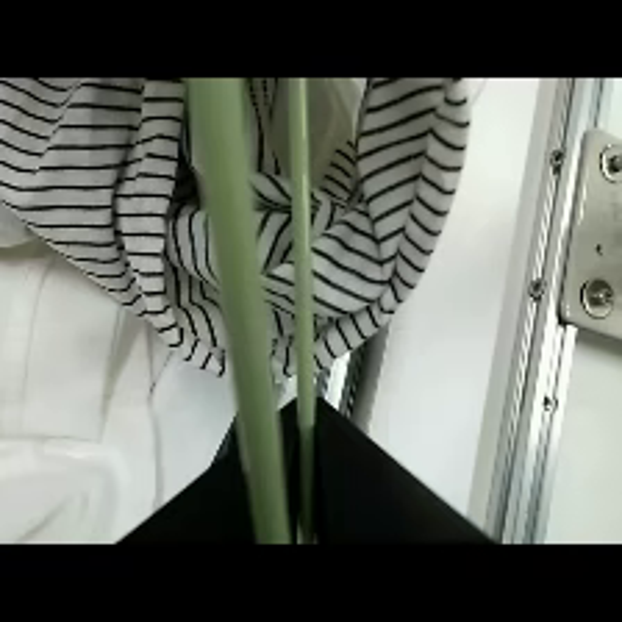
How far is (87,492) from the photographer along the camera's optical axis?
0.753 ft

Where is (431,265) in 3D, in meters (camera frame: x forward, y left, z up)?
(0.307, -0.065, 0.026)

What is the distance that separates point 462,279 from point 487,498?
0.102m

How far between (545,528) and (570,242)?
133 mm

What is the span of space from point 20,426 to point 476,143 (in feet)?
0.784

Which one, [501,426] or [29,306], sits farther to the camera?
[501,426]

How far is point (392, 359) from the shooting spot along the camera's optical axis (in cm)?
29.4

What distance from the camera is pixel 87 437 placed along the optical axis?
23.4 centimetres

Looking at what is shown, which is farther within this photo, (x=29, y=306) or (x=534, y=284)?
(x=534, y=284)

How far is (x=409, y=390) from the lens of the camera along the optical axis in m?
0.297

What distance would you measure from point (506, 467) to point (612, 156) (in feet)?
0.531

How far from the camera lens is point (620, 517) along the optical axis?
339 millimetres

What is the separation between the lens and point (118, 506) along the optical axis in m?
0.232

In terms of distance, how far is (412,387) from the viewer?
297 millimetres

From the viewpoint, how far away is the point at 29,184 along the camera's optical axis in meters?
0.199

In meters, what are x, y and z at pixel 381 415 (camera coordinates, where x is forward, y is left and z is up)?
(0.290, -0.040, -0.041)

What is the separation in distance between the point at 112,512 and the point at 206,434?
0.045m

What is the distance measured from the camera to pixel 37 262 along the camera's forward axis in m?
0.228

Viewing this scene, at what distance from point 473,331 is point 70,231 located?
18.9cm

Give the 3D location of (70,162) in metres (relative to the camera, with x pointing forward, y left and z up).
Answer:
(0.200, 0.066, 0.048)

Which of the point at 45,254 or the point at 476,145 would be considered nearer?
the point at 45,254
